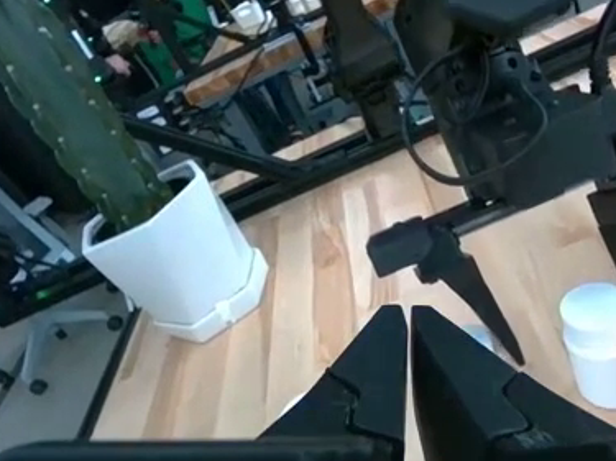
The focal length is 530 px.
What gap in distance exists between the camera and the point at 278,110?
1.977 meters

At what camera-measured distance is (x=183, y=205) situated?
499mm

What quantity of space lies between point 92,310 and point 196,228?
239.1cm

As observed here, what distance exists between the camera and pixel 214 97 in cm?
173.0

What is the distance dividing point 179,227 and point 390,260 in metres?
0.277

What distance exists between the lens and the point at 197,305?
536 millimetres

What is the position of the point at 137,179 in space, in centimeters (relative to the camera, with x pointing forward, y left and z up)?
(51.1, 15.5, 4.6)

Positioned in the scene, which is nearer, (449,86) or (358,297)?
(449,86)

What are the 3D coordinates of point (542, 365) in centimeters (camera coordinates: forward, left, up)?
(33.9, -15.6, -9.0)

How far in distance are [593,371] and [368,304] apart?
0.730 ft

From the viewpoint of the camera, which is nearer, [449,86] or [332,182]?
[449,86]

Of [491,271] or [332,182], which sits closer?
[491,271]

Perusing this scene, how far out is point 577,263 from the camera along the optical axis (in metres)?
0.394

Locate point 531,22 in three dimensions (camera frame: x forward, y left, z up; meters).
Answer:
(0.199, -0.086, 0.080)

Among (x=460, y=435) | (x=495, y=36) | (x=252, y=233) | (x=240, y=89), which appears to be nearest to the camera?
(x=460, y=435)

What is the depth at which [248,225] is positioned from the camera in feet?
2.379

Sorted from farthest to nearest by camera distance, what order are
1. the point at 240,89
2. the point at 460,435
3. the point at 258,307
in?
1. the point at 240,89
2. the point at 258,307
3. the point at 460,435

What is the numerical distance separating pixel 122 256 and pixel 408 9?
1.121 ft

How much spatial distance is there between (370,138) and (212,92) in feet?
3.667

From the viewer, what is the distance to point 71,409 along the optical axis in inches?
87.27

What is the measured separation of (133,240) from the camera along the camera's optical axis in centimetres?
48.6

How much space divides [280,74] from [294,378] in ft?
4.881

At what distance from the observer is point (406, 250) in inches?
10.54
